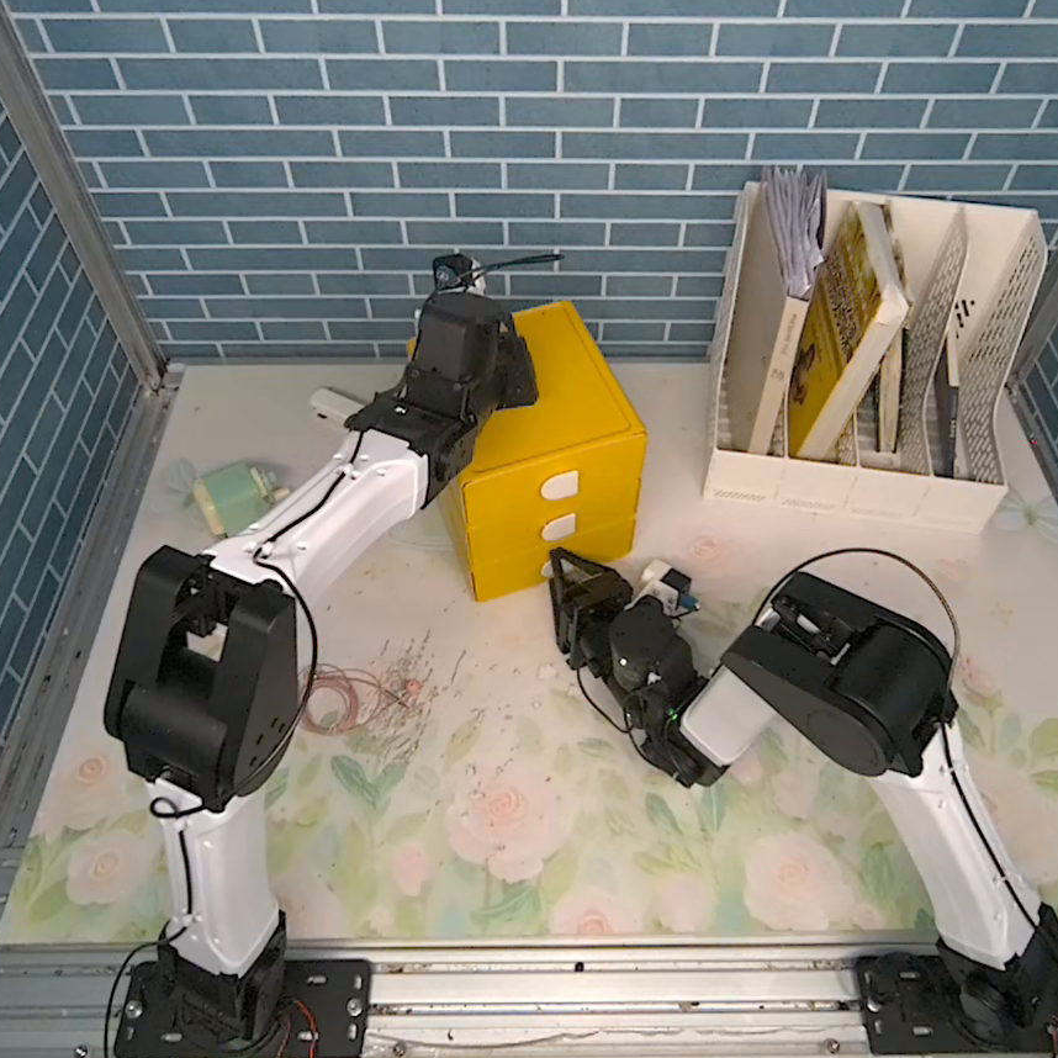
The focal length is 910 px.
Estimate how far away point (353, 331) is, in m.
1.242
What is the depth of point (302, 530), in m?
0.560
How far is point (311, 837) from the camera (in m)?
0.842
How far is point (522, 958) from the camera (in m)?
0.779
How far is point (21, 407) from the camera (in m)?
0.972
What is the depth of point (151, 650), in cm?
51.0
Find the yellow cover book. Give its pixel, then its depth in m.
(855, 306), 0.979 m
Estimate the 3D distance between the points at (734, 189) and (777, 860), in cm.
71.7
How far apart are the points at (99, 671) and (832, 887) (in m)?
0.761
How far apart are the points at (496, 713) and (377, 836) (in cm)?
16.0
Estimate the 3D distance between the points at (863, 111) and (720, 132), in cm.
15.3
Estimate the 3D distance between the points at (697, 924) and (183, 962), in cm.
42.6
